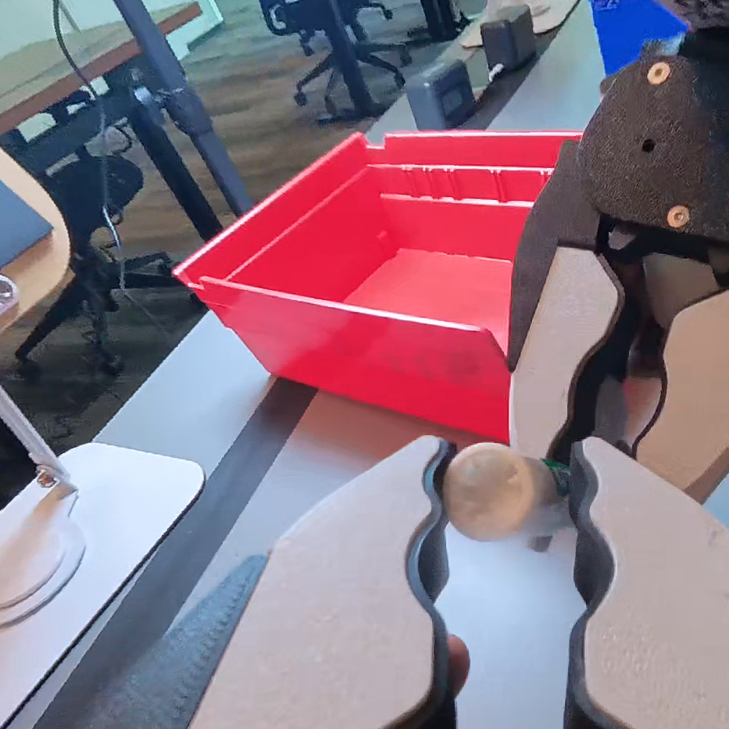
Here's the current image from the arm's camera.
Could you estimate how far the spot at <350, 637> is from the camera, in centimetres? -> 7.7 centimetres.
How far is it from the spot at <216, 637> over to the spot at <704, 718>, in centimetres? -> 6.0 centimetres.
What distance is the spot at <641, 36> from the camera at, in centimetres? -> 66.8 centimetres.
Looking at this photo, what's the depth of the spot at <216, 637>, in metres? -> 0.081 metres.
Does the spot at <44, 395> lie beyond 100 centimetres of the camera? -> Yes.
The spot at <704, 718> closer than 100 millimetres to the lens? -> Yes.
